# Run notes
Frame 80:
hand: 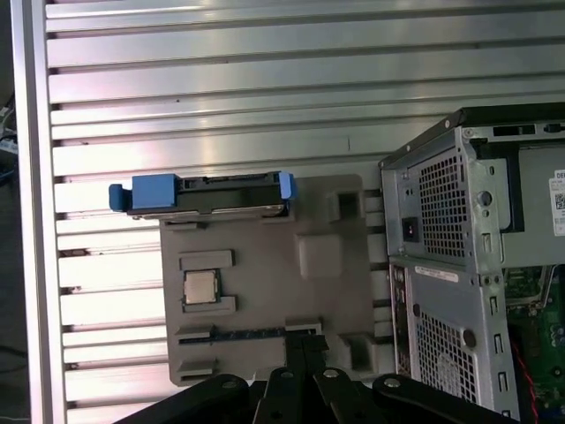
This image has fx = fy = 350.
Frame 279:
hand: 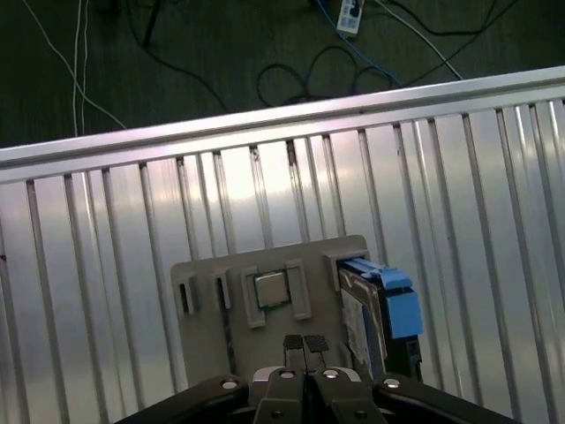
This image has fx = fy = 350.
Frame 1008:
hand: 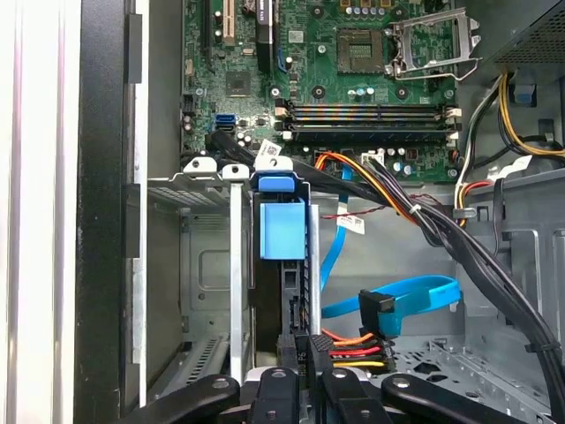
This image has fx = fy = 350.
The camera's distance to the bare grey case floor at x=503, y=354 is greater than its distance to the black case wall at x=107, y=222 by 120 millimetres.
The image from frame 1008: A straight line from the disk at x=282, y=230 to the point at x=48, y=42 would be 321 millimetres long.
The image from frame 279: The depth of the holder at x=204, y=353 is 361 millimetres.
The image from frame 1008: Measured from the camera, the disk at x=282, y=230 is 161 millimetres away.
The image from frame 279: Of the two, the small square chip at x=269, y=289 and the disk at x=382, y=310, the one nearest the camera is the disk.
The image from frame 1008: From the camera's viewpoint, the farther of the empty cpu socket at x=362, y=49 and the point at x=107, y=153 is the empty cpu socket at x=362, y=49.
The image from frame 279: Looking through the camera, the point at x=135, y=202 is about 372 millimetres away.
